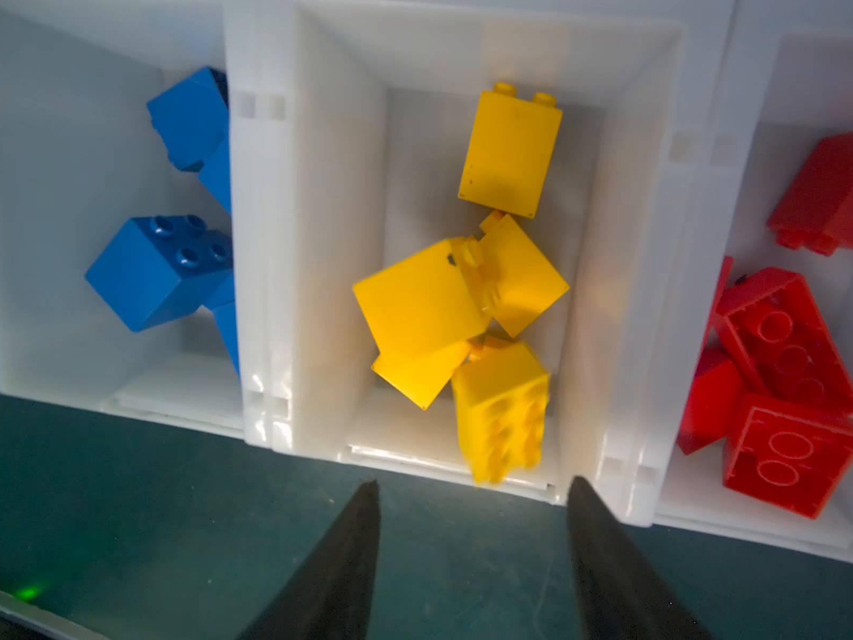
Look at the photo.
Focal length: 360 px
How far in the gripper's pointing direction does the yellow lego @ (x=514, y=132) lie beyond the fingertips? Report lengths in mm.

88 mm.

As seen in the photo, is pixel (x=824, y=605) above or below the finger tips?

In the photo, pixel (x=824, y=605) is below the finger tips.

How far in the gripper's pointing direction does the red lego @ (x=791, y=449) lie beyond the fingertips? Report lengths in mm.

42 mm.

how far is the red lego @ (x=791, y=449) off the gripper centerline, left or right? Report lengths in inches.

Best guess: 5 in right.

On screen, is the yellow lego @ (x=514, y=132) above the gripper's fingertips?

Yes.

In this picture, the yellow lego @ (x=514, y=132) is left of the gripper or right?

Right, that's it.

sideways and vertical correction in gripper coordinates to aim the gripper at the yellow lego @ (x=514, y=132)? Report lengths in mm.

It's 21 mm right and 79 mm up in the gripper's frame.

